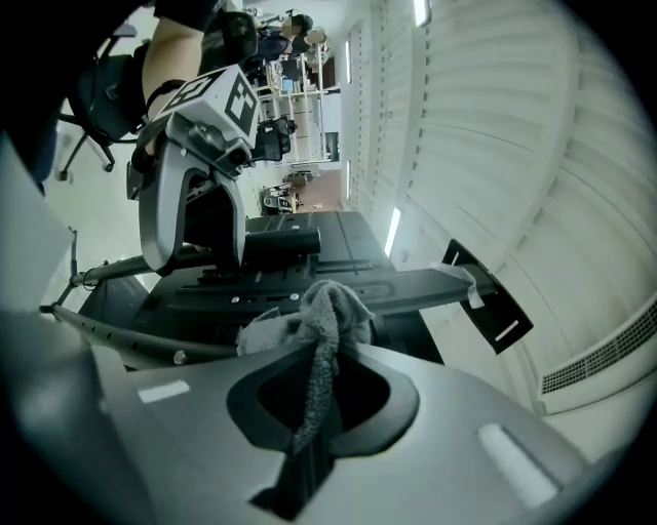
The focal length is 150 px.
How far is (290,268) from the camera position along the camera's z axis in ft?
0.862

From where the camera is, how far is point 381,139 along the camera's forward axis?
2.686m

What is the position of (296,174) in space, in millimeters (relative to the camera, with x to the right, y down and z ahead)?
(-1278, -3379, 5394)

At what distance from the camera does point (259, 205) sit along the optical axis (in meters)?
3.621

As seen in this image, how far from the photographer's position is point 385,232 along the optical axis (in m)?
3.174

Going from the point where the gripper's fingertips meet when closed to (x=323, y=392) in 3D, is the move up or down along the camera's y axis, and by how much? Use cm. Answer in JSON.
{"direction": "down", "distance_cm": 2.2}

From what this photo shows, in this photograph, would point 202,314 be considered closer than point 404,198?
Yes

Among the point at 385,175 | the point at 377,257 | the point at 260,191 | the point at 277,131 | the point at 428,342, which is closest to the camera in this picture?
the point at 428,342

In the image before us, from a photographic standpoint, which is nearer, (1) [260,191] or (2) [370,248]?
(2) [370,248]

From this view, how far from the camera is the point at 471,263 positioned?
260 millimetres

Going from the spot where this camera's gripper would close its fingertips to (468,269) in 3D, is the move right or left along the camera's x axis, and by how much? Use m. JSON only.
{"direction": "right", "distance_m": 0.262}

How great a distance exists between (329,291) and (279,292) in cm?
13.4

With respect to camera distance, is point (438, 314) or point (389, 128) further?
point (389, 128)

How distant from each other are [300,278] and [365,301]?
0.108m

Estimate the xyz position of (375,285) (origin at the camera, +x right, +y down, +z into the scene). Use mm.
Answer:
(64, 32, 214)

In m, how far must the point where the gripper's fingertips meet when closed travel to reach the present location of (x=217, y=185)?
0.172

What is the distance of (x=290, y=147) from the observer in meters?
2.143

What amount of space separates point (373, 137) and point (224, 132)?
12.796 ft

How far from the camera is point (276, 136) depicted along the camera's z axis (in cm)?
202.8

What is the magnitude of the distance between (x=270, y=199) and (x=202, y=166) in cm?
425.9

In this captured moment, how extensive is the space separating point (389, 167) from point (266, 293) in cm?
330.8

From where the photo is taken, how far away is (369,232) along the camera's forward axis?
57.4cm

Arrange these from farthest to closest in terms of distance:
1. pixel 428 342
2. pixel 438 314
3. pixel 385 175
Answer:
pixel 385 175 > pixel 438 314 > pixel 428 342

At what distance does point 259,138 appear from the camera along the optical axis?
1.983 meters

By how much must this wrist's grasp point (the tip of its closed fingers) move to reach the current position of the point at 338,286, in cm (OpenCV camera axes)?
(1.3, -3.7, 0.1)

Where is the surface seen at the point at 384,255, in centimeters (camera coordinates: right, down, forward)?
(16.8, -2.2, 46.1)

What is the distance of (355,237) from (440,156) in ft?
6.013
